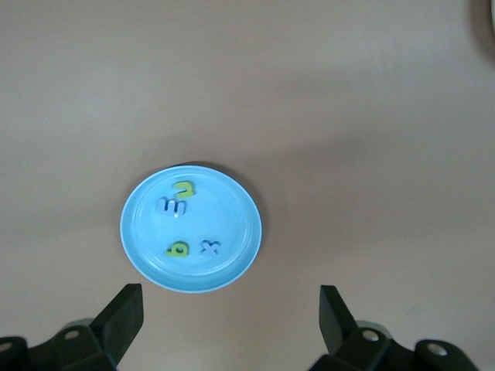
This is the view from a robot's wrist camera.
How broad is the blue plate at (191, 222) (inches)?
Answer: The blue plate at (191, 222): about 7.9 inches.
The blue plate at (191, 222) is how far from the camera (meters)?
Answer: Roughly 0.450 meters.
